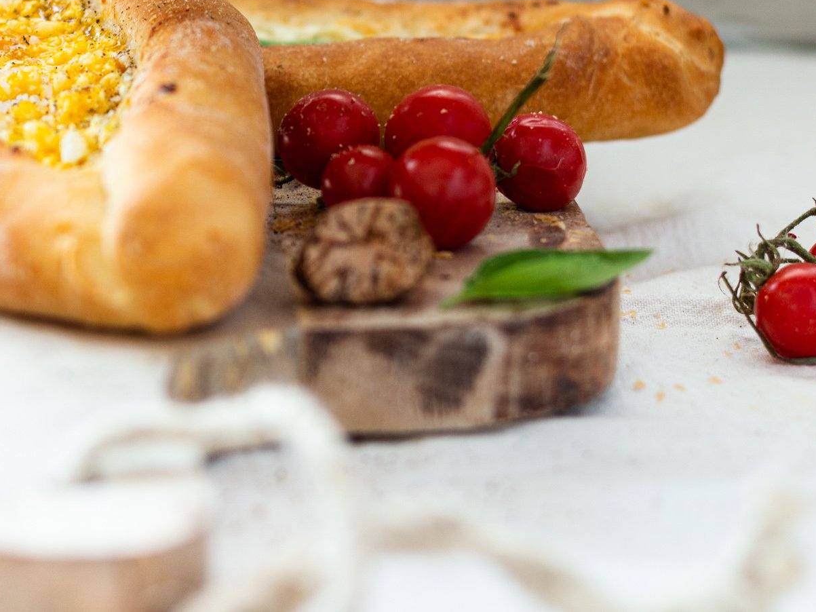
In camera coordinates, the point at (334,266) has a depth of 56.8 centimetres.
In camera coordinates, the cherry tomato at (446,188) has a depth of 60.1 centimetres.
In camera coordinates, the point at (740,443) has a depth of 56.9 centimetres.
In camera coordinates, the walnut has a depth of 56.7 centimetres.
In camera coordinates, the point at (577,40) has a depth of 76.4 centimetres.
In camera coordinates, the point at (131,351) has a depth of 54.5 centimetres.
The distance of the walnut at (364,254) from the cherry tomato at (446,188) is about 4.6 centimetres.
